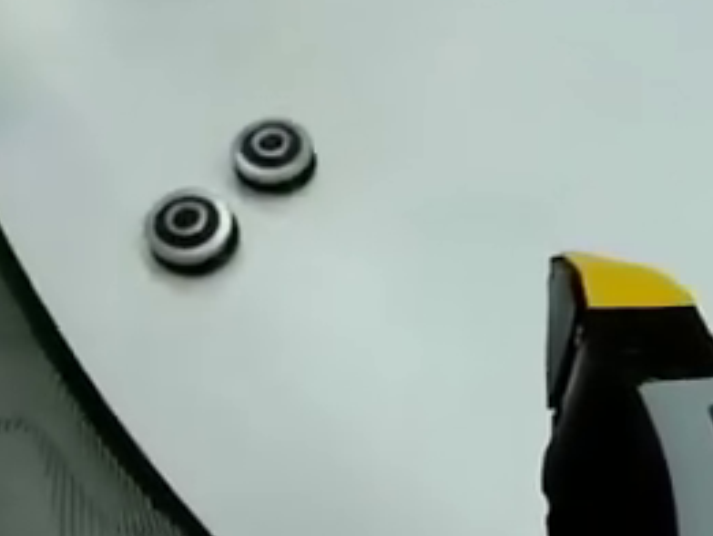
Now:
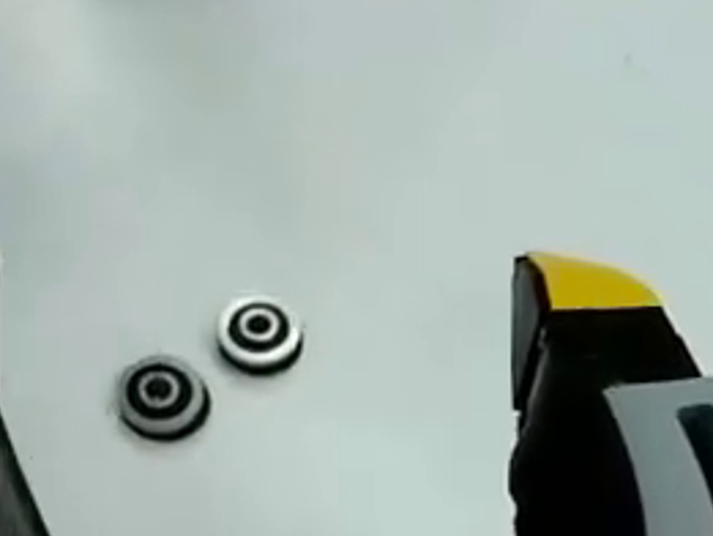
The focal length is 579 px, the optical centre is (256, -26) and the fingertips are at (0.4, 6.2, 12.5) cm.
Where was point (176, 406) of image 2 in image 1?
[205, 232]
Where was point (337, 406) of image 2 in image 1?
[360, 236]
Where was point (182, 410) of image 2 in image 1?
[211, 236]
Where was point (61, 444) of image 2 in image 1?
[96, 298]
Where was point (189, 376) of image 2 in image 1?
[214, 202]
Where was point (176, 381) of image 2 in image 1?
[202, 209]
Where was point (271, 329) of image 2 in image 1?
[284, 145]
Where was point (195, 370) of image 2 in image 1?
[218, 196]
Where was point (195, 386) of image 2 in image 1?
[221, 211]
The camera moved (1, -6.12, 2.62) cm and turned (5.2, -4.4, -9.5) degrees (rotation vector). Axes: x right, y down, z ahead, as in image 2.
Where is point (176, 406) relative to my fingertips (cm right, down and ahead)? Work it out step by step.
In image 1: (205, 232)
Lens distortion: too large to triangulate
Estimated depth ~ 21.0 cm
Right of the camera ~ -3.7 cm
Down from the camera ~ 19.8 cm
Offset = (right, down, depth) - fingertips = (-3.7, 19.8, 21.0) - (0.4, 6.2, 12.5) = (-4.1, 13.6, 8.5) cm
If I closed now, would that point be between the fingertips? no
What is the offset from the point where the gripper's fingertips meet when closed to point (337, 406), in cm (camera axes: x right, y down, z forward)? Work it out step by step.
In image 1: (360, 236)
Lens distortion: too large to triangulate
Estimated depth ~ 22.4 cm
Right of the camera ~ 4.0 cm
Down from the camera ~ 21.1 cm
Offset = (right, down, depth) - fingertips = (4.0, 21.1, 22.4) - (0.4, 6.2, 12.5) = (3.6, 14.9, 9.9) cm
If I closed now, would that point be between the fingertips? no
